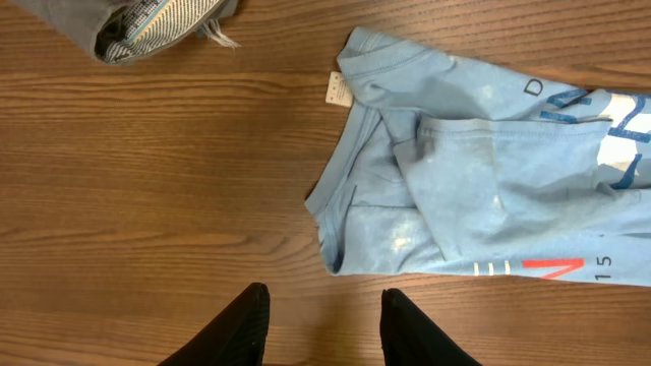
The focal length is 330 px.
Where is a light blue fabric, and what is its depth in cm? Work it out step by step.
Position in the image: (484, 182)
Edges: (477, 275), (485, 63)
Span in the image = √((485 − 477)² + (275 − 63)²) = 212 px
True span ≈ 19.8 cm
Distance = focal length × true span / span in the image = 330 × 19.8 / 212 = 30.8 cm
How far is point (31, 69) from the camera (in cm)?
30.3
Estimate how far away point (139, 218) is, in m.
0.351
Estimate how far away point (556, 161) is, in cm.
28.3
